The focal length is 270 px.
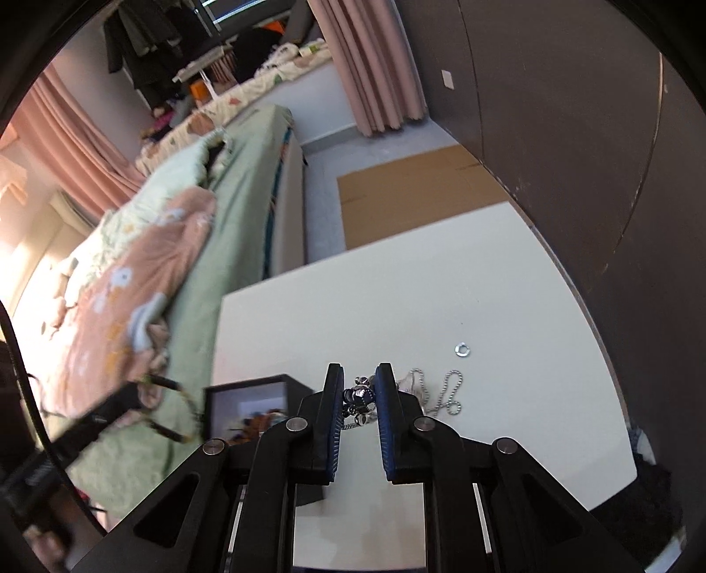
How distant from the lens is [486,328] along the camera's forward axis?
0.243 meters

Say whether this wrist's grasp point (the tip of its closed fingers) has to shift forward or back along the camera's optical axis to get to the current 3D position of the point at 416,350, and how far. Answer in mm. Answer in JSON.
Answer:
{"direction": "forward", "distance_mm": 128}

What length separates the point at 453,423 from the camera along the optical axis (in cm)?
21.0

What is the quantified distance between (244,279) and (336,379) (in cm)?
44.7

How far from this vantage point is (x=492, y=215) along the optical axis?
306 millimetres

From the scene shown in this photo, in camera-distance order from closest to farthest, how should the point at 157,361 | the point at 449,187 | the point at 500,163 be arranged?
the point at 157,361, the point at 500,163, the point at 449,187

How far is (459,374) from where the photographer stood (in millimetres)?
230

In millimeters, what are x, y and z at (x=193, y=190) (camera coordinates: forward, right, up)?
(612, -454, 316)

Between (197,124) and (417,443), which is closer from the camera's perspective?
(417,443)

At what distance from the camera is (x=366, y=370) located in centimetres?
26.4

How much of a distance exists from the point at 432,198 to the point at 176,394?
1.042m

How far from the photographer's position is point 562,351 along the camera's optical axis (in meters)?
0.200

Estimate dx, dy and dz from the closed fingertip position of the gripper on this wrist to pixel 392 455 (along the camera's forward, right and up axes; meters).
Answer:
(-0.063, 0.009, -0.006)

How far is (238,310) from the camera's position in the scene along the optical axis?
367 mm

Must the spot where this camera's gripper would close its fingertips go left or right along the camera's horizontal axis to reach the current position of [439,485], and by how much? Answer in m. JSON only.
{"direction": "right", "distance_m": 0.018}

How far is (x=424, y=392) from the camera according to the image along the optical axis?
0.234 m

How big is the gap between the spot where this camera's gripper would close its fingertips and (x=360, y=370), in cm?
14.0

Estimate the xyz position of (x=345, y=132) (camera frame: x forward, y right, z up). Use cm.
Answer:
(146.6, -7.1, 107.3)

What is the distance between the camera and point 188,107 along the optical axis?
141.0cm

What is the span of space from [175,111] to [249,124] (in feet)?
4.469

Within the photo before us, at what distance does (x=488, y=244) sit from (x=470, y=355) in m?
0.137

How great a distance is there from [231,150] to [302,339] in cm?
90.8

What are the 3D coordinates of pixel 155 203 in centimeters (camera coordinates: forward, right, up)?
(65.8, -64.8, 32.3)

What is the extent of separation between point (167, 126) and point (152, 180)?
1446mm

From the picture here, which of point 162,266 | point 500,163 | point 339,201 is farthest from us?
point 339,201

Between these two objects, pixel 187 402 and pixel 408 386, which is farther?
pixel 187 402

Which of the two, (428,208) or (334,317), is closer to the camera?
(334,317)
